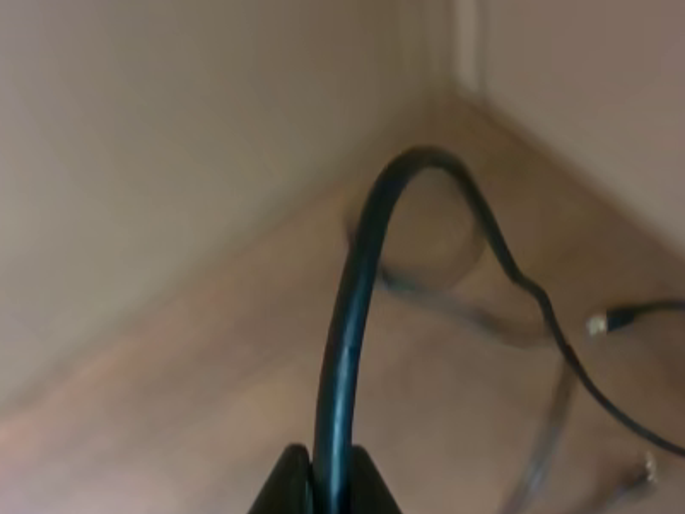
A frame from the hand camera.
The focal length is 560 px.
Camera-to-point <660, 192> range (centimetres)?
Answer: roughly 41.7cm
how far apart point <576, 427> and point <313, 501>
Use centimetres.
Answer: roughly 38.3cm
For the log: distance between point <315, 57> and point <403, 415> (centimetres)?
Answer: roughly 29.9cm
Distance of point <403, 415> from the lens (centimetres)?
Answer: roughly 43.4cm
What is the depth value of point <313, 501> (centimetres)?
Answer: roughly 7.5cm
